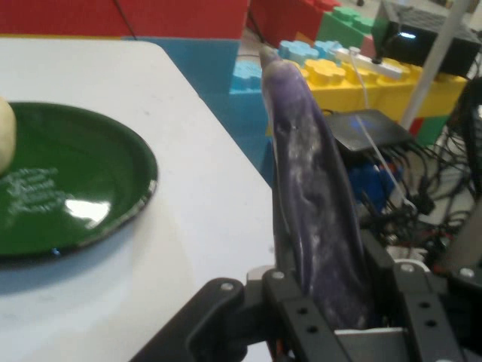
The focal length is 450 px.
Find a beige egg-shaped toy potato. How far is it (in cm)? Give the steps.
Pixel: (7, 116)
Edge pixels: (7, 102), (7, 167)
Size in pixels = 167 − 102 = 65 px
True size ≈ 5.7 cm
Depth = focal length × true size ÷ size in pixels = 450 × 5.7 ÷ 65 = 39.5 cm
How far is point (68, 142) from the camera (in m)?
0.471
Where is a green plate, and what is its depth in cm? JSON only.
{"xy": [80, 176], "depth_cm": 43.9}
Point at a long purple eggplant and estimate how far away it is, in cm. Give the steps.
Pixel: (315, 190)
Edge pixels: (279, 195), (348, 181)
Size in pixels = √((348 − 279)² + (195 − 181)²) = 70 px
True size ≈ 2.7 cm
Depth = focal length × true size ÷ size in pixels = 450 × 2.7 ÷ 70 = 17.4 cm
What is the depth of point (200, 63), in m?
1.118
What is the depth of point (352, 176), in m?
1.033
